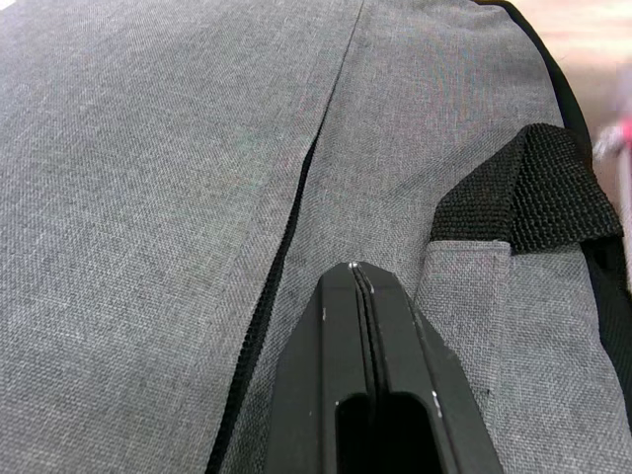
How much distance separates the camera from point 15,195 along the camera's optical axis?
10.2 cm

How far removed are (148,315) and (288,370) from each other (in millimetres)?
36

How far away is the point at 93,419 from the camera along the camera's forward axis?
7.2 centimetres

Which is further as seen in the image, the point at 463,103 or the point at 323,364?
the point at 463,103

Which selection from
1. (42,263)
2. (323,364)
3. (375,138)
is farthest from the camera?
(375,138)

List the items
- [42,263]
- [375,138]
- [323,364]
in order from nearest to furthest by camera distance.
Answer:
1. [323,364]
2. [42,263]
3. [375,138]

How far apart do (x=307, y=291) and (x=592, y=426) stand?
0.212 feet

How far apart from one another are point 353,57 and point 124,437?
14.7 centimetres

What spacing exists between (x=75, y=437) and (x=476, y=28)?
207mm

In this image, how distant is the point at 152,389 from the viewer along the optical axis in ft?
0.245

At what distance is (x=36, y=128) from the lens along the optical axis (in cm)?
11.9

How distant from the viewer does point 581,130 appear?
0.439 feet

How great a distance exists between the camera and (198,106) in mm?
128

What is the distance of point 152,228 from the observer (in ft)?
0.321

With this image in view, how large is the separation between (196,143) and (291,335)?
0.239ft

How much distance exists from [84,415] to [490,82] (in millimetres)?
166

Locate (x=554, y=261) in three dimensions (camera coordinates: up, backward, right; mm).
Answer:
(-7, -103, 63)

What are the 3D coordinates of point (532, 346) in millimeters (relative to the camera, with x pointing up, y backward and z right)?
(-25, -88, 49)

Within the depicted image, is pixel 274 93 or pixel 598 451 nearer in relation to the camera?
pixel 598 451

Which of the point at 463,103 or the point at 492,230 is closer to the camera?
the point at 492,230

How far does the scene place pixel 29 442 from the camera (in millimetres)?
69

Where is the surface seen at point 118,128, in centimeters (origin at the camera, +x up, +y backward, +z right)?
(3.3, -12.0, -6.2)

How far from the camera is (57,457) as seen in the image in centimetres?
6.8
